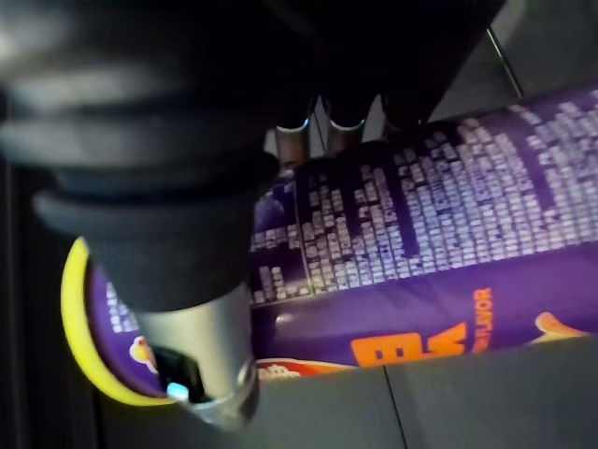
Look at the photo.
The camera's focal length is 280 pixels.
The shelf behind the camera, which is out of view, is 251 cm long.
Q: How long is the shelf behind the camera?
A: The shelf behind the camera is 251 cm long.
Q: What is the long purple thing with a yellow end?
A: A tube-shaped snack can
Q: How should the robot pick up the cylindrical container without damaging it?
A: Grip it gently around the middle so its sides don't get crushed.
Q: The purple can located at 448,244 — depth? Tell me briefly.
A: Maybe 79 millimetres.
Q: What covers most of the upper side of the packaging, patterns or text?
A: Text
